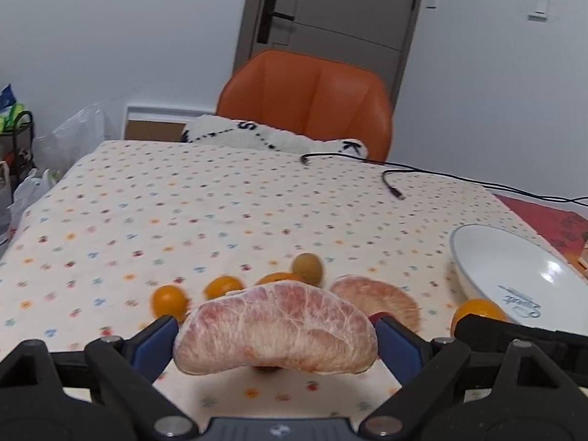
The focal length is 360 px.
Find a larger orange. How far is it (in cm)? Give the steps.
Position in the image: (168, 300)
Edges: (150, 298), (188, 306)
Apparent size = √((188 - 150)² + (306 - 298)²) = 39 px
True size ≈ 2.4 cm
Distance from the camera = focal length × true size / apparent size = 360 × 2.4 / 39 = 22.2 cm
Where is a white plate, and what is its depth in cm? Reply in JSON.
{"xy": [536, 287], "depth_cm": 33.2}
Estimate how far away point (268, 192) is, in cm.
41.9
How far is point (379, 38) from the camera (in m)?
1.58
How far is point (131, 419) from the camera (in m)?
0.06
